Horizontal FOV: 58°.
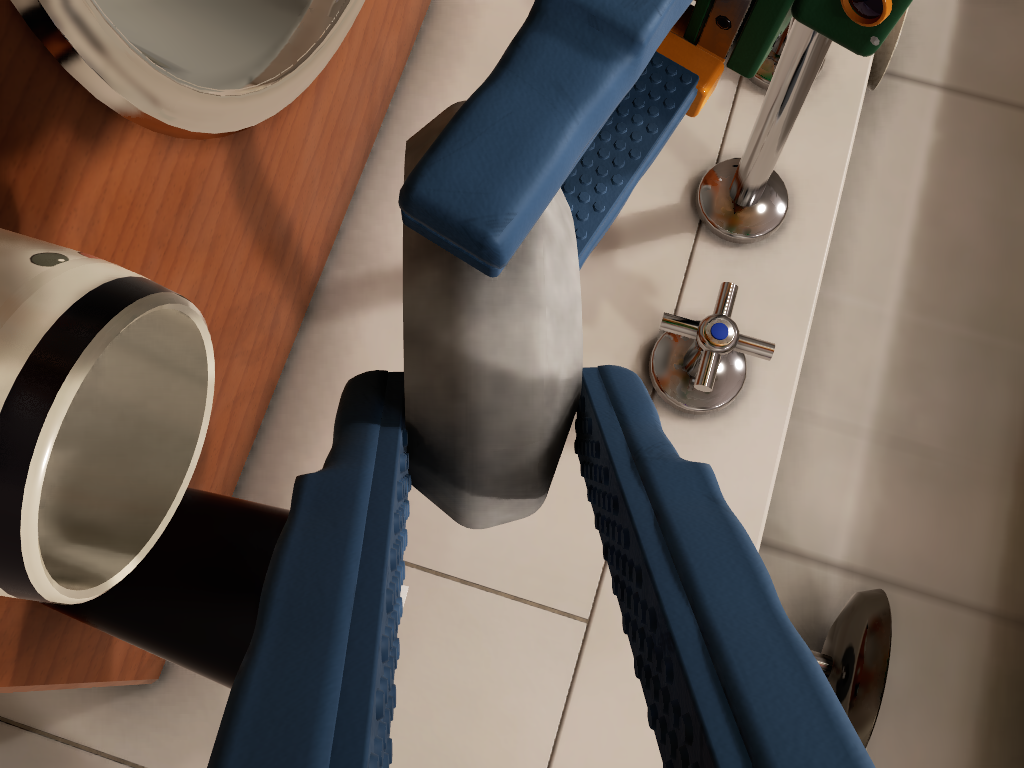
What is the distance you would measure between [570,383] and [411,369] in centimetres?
2.7

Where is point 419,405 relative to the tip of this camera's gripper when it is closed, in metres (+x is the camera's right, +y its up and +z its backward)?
(-0.011, 0.001, 0.023)

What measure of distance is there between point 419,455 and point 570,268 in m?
0.04

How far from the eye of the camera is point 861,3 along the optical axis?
7.67 inches

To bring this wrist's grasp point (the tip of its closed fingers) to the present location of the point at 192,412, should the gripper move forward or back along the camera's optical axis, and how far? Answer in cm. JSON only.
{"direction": "forward", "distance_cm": 6.6}

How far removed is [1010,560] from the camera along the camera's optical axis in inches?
24.78

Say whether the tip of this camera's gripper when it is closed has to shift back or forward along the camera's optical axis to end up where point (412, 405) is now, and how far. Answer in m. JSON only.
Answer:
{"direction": "back", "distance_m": 0.023}

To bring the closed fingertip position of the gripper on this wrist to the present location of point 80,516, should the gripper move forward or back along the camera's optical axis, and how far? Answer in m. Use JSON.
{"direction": "forward", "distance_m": 0.060}

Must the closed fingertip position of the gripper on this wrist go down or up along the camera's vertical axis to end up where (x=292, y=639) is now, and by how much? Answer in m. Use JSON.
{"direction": "down", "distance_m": 0.022}

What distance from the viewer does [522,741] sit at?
20.16 inches

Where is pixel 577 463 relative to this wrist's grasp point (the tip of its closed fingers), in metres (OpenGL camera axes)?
(0.043, -0.044, -0.389)

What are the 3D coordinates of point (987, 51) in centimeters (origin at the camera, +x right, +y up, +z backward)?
(38.8, 27.1, -74.8)

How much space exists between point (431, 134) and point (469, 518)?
0.222 feet

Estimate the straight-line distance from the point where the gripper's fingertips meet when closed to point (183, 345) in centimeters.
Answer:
9.8

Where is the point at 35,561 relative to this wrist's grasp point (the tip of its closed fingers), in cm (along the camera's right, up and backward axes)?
(-8.8, -2.9, -0.7)

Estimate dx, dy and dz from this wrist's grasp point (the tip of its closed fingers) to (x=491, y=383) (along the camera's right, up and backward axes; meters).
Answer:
(0.000, 0.005, 0.028)

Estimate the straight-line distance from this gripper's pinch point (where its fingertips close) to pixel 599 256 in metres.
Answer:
0.44

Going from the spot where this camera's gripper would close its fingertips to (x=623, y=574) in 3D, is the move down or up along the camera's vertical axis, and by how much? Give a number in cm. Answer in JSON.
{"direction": "down", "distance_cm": 2.0}

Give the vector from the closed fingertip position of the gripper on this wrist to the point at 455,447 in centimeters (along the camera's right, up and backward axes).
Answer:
(-0.5, -0.5, 2.6)

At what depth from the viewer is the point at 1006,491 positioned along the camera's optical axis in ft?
2.11
